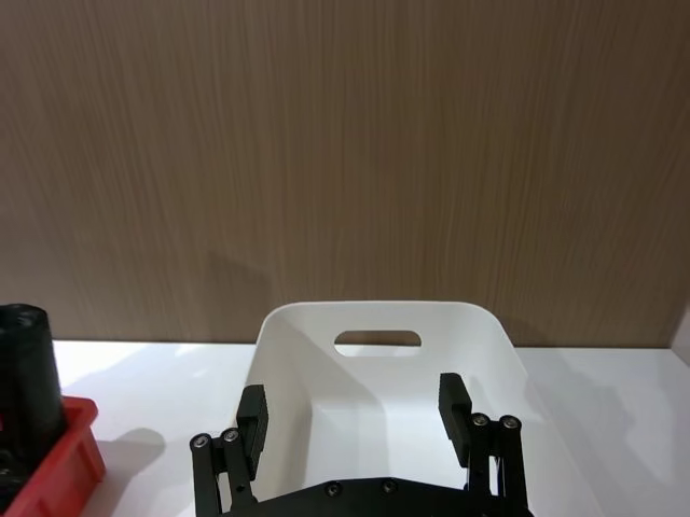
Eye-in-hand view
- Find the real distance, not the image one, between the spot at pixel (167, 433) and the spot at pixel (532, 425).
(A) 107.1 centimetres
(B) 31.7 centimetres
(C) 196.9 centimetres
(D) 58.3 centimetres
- B
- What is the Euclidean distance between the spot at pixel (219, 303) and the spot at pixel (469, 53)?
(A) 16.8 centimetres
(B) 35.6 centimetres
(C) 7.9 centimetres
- B
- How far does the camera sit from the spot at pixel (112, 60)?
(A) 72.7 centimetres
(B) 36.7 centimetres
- B
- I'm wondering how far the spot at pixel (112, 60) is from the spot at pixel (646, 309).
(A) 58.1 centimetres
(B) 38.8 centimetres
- A
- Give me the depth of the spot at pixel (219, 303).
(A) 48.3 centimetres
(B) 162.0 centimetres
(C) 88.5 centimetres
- A
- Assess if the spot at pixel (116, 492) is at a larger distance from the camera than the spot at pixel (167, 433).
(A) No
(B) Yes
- A
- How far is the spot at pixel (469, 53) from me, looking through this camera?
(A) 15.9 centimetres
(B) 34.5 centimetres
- B
